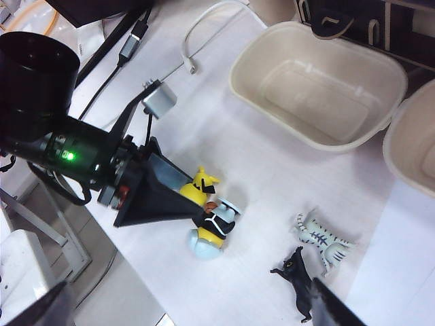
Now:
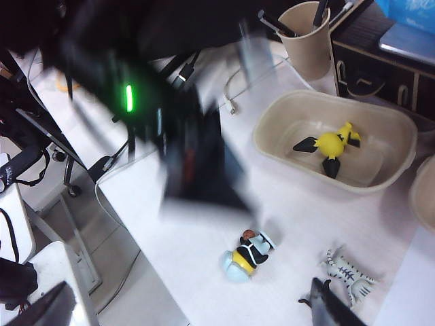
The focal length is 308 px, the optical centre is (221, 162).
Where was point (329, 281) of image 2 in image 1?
[301, 248]
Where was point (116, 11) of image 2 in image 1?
moved
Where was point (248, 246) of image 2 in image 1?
[212, 218]
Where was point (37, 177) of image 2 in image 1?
[9, 162]
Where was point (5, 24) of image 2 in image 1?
moved
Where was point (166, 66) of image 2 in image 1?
[116, 27]
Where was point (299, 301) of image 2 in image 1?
[271, 271]
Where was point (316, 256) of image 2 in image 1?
[287, 221]
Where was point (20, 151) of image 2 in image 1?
out of view
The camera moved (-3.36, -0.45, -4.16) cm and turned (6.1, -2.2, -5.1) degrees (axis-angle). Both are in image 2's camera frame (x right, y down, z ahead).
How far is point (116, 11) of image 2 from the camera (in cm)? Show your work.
Same point in image 1: it moved, so can't triangulate
Depth ≈ 20.1 cm
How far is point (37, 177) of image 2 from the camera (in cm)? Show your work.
Same point in image 1: (9, 162)
Lens distortion: small
With the camera's turn undone = (9, 162) rotated by (-6.1, 2.2, 5.1) degrees = (25, 176)
Shift in x = 25 - 37 = -12 px
Pixels from centre = 25 - 221 = -196 px
Depth = (focal length × move right - pixels from centre × move ahead) / shift = (308 × (-3.36) - (-196) × (-4.16)) / (-12) = (-1034.88 - 815.36) / (-12) = -1850.24 / (-12) = 154.2 cm
